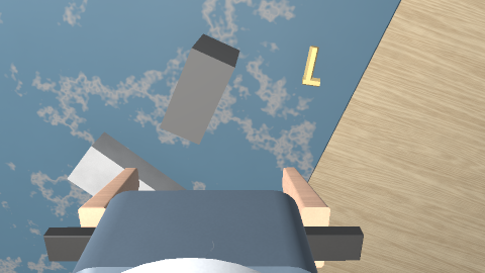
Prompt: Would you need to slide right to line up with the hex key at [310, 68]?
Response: Yes.

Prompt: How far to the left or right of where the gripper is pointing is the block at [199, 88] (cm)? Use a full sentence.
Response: I need to move sideways to line up with the block at [199, 88], and the move is 1.7 centimeters to the left.

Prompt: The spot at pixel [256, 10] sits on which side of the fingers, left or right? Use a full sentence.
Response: With the gripper as reference, the spot at pixel [256, 10] sits to the right.

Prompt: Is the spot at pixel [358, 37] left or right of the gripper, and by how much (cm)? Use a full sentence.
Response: The lateral shift required before the jaws line up with the spot at pixel [358, 37] is 14.4 centimeters to the right.

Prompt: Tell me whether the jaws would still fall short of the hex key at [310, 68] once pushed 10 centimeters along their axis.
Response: Yes.

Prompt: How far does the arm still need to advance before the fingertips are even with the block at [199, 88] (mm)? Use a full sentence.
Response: The along-axis distance from the fingertips to the block at [199, 88] works out to 142 millimeters.

